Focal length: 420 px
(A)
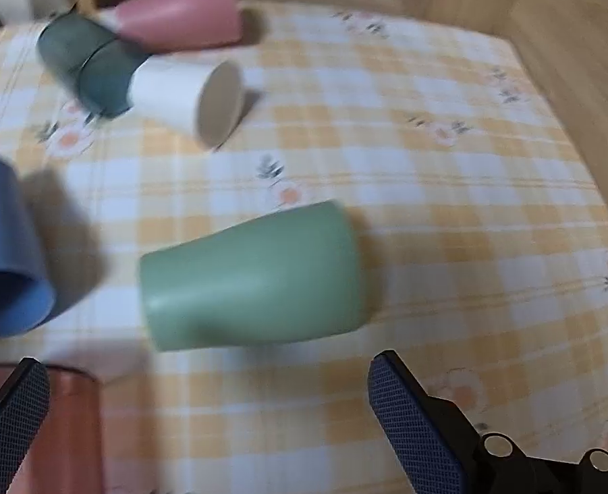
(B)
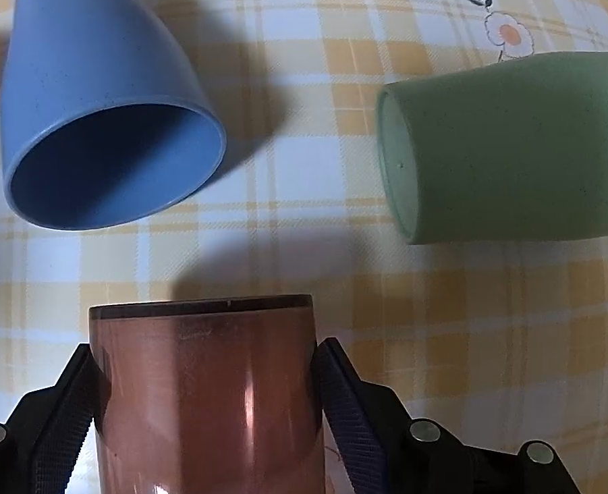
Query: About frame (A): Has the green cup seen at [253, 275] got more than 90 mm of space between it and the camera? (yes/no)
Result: yes
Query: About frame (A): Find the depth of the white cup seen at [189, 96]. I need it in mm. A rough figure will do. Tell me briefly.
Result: Roughly 251 mm from the viewpoint.
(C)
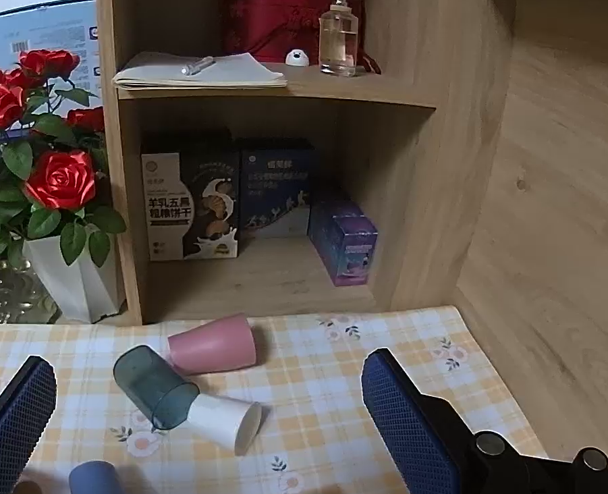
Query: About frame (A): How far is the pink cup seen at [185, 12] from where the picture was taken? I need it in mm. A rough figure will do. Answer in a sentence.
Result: I'd say 311 mm.
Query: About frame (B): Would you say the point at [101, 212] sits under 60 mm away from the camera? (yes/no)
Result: no
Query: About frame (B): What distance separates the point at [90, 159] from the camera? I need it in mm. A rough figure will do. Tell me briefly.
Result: 146 mm.
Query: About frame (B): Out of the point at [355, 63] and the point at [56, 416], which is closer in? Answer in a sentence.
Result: It looks like the point at [56, 416] is nearer.
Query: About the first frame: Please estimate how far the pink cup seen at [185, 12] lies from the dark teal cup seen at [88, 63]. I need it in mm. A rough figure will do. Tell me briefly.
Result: Estimated: 105 mm.
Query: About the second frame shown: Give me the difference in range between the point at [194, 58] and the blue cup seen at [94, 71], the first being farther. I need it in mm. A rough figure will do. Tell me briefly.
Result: Roughly 76 mm.
